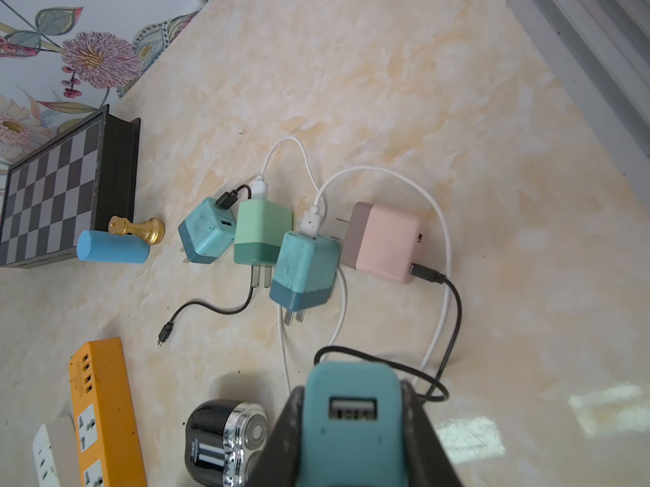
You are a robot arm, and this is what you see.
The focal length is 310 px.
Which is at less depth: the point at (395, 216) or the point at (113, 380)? the point at (395, 216)
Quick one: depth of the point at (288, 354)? 24.8 centimeters
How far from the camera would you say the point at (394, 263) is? 18.2 centimeters
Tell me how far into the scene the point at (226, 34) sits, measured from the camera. 34.2 centimeters
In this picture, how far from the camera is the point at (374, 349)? 20.9 centimeters
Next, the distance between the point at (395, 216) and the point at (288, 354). 13.7 centimeters
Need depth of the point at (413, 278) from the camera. 20.0 centimeters
